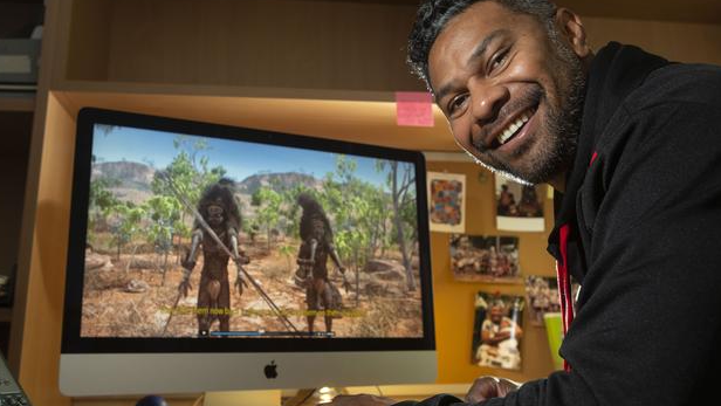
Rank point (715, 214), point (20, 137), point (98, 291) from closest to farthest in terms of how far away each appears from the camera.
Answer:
point (715, 214)
point (98, 291)
point (20, 137)

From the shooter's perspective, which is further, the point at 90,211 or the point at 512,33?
the point at 90,211

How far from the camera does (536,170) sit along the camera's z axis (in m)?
1.04

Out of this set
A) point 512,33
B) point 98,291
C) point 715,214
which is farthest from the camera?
point 98,291

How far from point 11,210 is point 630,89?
1.43m

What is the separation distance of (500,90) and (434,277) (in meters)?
0.80

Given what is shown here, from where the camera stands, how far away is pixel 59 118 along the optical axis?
135cm

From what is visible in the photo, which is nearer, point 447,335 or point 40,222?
point 40,222

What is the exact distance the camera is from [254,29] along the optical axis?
1.77m

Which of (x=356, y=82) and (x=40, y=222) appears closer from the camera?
(x=40, y=222)

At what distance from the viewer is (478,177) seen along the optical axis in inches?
69.8

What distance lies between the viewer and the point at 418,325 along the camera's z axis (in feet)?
4.60

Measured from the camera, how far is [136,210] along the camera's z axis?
4.11 ft

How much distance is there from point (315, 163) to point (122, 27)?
676 millimetres

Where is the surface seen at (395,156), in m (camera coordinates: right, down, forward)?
(0.07, -0.10, 1.47)

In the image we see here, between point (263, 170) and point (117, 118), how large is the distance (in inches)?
10.9

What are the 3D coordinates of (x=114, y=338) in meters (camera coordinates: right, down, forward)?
(-0.40, 0.22, 1.17)

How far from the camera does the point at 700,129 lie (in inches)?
26.5

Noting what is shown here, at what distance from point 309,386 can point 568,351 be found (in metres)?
0.68

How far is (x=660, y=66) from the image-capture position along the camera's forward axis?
841 mm

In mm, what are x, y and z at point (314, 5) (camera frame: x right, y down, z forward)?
(-117, -499, 1796)

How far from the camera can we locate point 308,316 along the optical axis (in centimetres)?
132

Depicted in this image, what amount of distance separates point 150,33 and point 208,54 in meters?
0.15
